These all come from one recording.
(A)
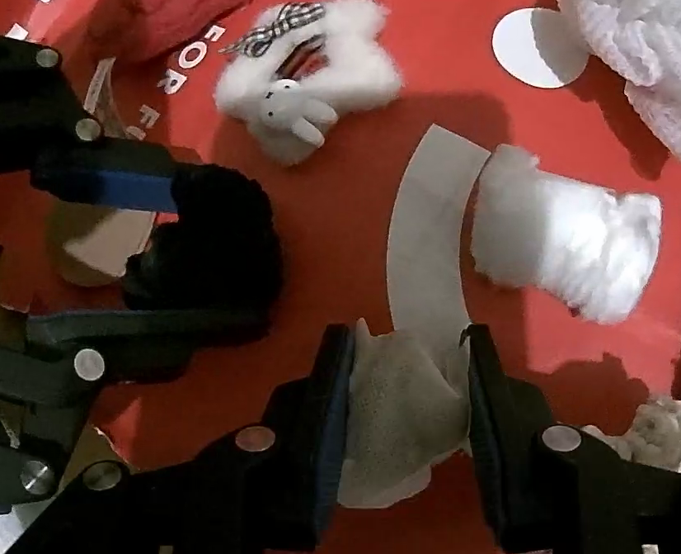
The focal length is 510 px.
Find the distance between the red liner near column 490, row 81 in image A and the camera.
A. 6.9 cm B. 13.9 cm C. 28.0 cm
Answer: B. 13.9 cm
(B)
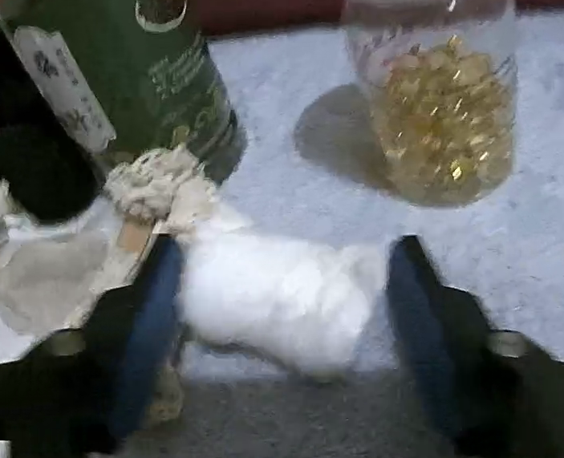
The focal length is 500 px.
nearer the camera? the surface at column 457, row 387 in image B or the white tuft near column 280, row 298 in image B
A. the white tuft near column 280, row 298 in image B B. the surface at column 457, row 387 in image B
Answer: B. the surface at column 457, row 387 in image B
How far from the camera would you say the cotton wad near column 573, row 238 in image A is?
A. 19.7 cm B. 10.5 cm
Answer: B. 10.5 cm
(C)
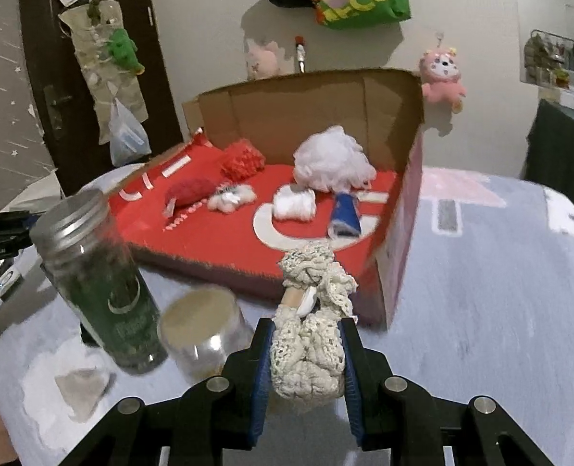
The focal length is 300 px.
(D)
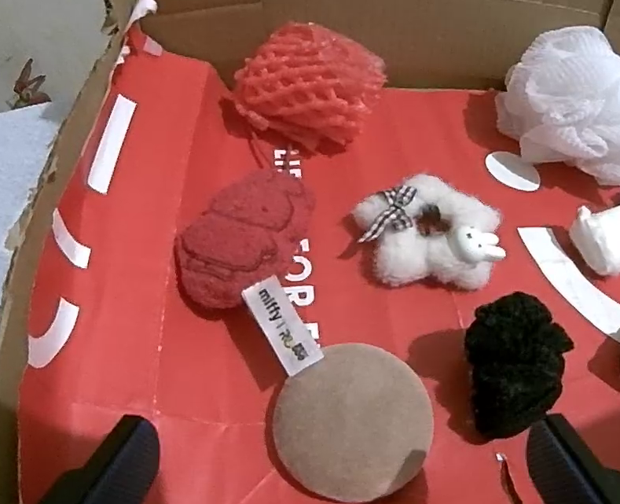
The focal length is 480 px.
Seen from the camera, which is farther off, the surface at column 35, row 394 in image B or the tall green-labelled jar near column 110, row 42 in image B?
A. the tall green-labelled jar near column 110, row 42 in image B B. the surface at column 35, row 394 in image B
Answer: A. the tall green-labelled jar near column 110, row 42 in image B
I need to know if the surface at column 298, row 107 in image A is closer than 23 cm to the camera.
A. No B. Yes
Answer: B. Yes
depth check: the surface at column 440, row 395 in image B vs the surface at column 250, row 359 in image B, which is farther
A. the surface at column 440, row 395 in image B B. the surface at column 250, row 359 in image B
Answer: B. the surface at column 250, row 359 in image B
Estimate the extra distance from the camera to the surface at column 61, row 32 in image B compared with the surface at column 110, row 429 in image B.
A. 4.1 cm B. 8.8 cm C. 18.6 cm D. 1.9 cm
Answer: A. 4.1 cm
